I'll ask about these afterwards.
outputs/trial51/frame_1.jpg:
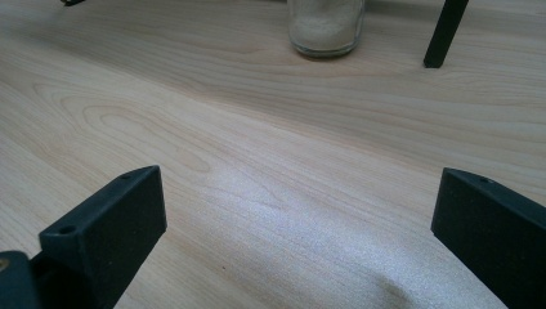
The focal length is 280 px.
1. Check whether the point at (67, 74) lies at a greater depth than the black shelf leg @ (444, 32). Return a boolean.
true
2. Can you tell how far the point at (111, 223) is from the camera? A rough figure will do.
~0.07 meters
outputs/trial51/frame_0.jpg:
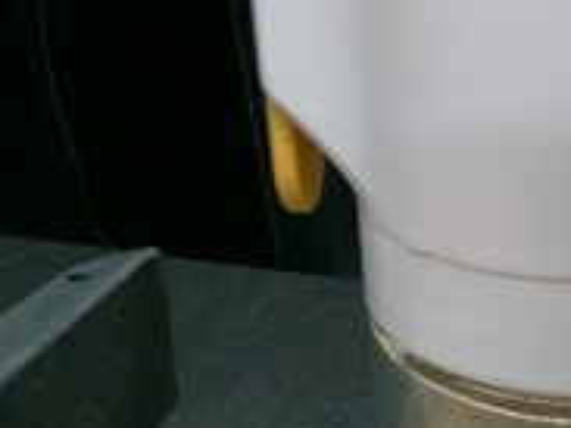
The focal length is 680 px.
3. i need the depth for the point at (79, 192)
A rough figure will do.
~1.40 meters
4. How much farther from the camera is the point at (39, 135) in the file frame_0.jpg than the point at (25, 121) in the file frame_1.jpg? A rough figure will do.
1.04 meters
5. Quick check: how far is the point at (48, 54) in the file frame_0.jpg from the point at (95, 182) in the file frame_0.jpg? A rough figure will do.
~0.24 meters
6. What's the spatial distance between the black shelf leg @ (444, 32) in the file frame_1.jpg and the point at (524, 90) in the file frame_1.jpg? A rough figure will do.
~0.09 meters
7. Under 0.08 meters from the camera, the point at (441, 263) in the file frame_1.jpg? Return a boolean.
false
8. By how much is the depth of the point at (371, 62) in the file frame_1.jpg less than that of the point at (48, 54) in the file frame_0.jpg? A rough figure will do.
0.97 meters
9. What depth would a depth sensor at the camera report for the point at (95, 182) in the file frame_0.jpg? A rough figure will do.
~1.38 meters
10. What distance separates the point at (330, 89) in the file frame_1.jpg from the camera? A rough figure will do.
~0.30 meters
